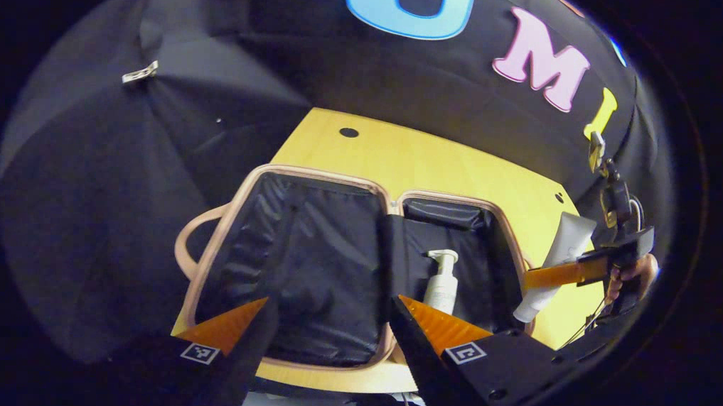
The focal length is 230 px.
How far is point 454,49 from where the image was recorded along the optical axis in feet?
1.363

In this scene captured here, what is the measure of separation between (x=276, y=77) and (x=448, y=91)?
495 mm

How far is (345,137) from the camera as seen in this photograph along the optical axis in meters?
0.589

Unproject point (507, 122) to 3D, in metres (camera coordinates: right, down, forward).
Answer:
(0.474, -0.284, 0.574)

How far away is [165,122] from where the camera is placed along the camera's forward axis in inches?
15.22

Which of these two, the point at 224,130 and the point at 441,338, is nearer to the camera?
the point at 441,338

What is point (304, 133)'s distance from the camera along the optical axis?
561 mm

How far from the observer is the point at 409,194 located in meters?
0.396

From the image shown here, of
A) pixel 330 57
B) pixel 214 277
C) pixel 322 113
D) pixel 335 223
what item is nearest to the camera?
pixel 214 277

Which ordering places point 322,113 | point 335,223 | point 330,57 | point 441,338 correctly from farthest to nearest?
point 322,113
point 330,57
point 335,223
point 441,338

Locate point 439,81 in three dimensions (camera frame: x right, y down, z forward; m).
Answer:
(0.223, -0.369, 0.512)

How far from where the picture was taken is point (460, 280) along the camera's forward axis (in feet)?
1.088

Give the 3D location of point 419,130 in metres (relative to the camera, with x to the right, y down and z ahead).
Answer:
(0.194, -0.266, 0.698)

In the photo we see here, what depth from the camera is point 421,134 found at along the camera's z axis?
688 mm

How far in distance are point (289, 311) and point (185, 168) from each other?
57.3cm

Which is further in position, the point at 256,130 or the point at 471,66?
the point at 256,130

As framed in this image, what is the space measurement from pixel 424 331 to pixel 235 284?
23.4cm

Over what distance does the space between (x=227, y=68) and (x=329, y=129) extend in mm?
361

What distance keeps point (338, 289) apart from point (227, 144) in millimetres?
596

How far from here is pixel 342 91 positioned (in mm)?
587

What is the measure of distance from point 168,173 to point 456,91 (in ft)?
2.745

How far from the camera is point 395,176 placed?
0.526 m

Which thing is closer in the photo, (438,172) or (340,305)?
(340,305)
